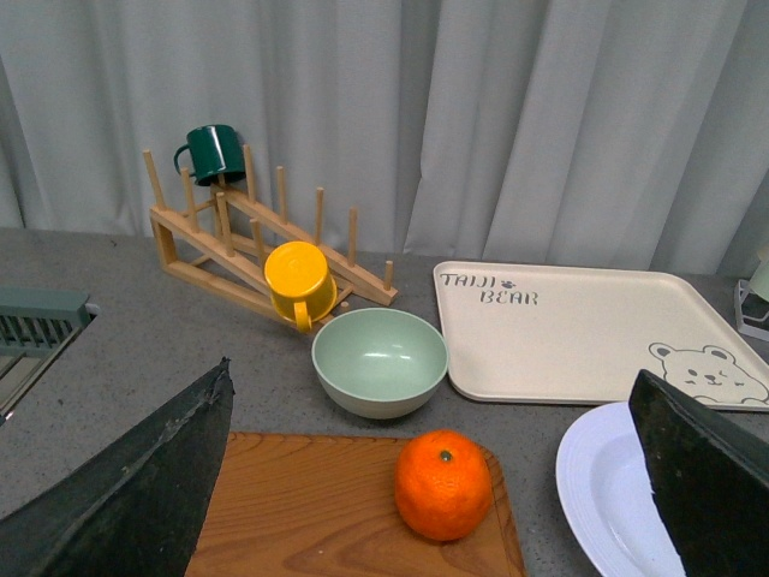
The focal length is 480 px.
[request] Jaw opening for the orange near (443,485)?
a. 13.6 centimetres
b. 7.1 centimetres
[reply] b
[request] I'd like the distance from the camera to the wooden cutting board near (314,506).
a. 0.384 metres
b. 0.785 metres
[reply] a
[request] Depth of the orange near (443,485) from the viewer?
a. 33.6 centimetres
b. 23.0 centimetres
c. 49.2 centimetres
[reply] a
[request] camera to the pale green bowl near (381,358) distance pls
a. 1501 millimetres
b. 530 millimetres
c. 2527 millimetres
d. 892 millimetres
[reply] b
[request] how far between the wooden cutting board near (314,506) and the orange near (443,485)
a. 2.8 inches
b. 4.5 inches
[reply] b
